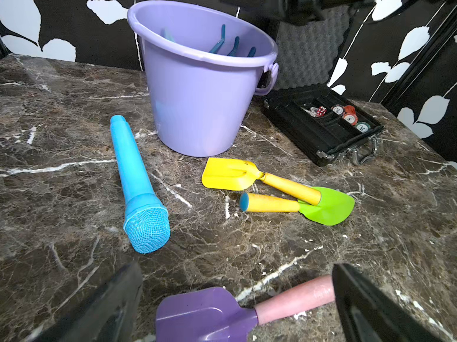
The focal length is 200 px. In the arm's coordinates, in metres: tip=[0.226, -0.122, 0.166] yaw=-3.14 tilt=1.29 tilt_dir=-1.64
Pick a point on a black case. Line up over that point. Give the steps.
Black case: at (326, 137)
Spot straight below the gripper: (199, 329)
Offset right in the image ≈ 0.252 m
Offset up in the image ≈ 0.339 m
Image right, in the arm's axes = (cos(yaw), sin(yaw)) = (cos(-3.14), sin(-3.14)) = (-1.000, -0.002)
Image up, in the arm's axes = (-sin(yaw), cos(yaw)) = (0.002, -1.000)
Move = offset right × image right + offset up × image up = 0.252 × (-1.000, -0.002) + 0.339 × (0.002, -1.000) = (-0.251, -0.340) m
New position = tip + move = (0.226, -0.122) + (-0.251, -0.340) = (-0.025, -0.462) m
Length of the move = √((-0.251)² + (-0.340)²) = 0.423 m
Lined up already (within 0.02 m)? 0.423 ≥ 0.02, so no
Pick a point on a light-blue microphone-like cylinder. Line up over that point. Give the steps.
Light-blue microphone-like cylinder: at (147, 224)
Spot straight below the gripper: (199, 329)
Offset right in the image ≈ -0.070 m
Offset up in the image ≈ 0.076 m
Image right, in the arm's axes = (cos(yaw), sin(yaw)) = (cos(-3.14), sin(-3.14)) = (-1.000, -0.002)
Image up, in the arm's axes = (-sin(yaw), cos(yaw)) = (0.002, -1.000)
Move = offset right × image right + offset up × image up = -0.070 × (-1.000, -0.002) + 0.076 × (0.002, -1.000) = (0.070, -0.076) m
New position = tip + move = (0.226, -0.122) + (0.070, -0.076) = (0.296, -0.198) m
Length of the move = √(0.070² + (-0.076)²) = 0.103 m
Lined up already (within 0.02 m)? 0.103 ≥ 0.02, so no
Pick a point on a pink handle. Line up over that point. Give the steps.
Pink handle: at (308, 295)
Spot straight below the gripper: (199, 329)
Offset right in the image ≈ 0.115 m
Offset up in the image ≈ 0.029 m
Image right, in the arm's axes = (cos(yaw), sin(yaw)) = (cos(-3.14), sin(-3.14)) = (-1.000, -0.002)
Image up, in the arm's axes = (-sin(yaw), cos(yaw)) = (0.002, -1.000)
Move = offset right × image right + offset up × image up = 0.115 × (-1.000, -0.002) + 0.029 × (0.002, -1.000) = (-0.115, -0.029) m
New position = tip + move = (0.226, -0.122) + (-0.115, -0.029) = (0.111, -0.151) m
Length of the move = √((-0.115)² + (-0.029)²) = 0.119 m
Lined up already (within 0.02 m)? 0.119 ≥ 0.02, so no
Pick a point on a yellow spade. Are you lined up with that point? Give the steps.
Yellow spade: at (227, 174)
Spot straight below the gripper: (199, 329)
Offset right in the image ≈ 0.019 m
Offset up in the image ≈ 0.181 m
Image right, in the arm's axes = (cos(yaw), sin(yaw)) = (cos(-3.14), sin(-3.14)) = (-1.000, -0.002)
Image up, in the arm's axes = (-sin(yaw), cos(yaw)) = (0.002, -1.000)
Move = offset right × image right + offset up × image up = 0.019 × (-1.000, -0.002) + 0.181 × (0.002, -1.000) = (-0.019, -0.181) m
New position = tip + move = (0.226, -0.122) + (-0.019, -0.181) = (0.207, -0.303) m
Length of the move = √((-0.019)² + (-0.181)²) = 0.182 m
Lined up (within 0.02 m)? 0.182 ≥ 0.02, so no
